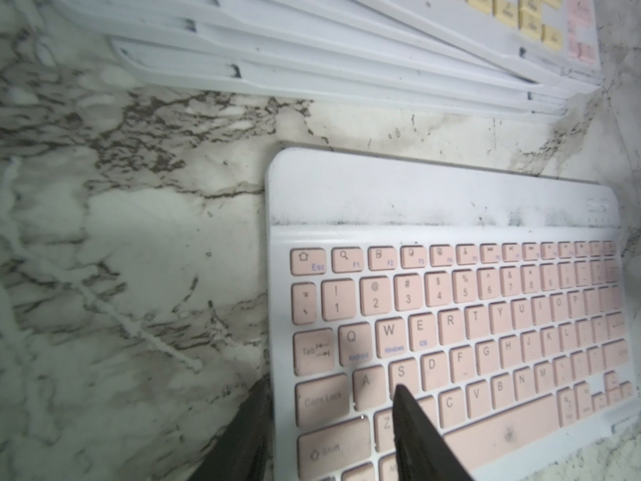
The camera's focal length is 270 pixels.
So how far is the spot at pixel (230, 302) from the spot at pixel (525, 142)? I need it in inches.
6.7 inches

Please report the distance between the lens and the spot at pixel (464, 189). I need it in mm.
127 millimetres

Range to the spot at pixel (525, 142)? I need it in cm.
14.9 centimetres

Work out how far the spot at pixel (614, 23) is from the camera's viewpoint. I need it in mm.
195 millimetres

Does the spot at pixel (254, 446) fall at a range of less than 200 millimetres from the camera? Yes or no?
yes

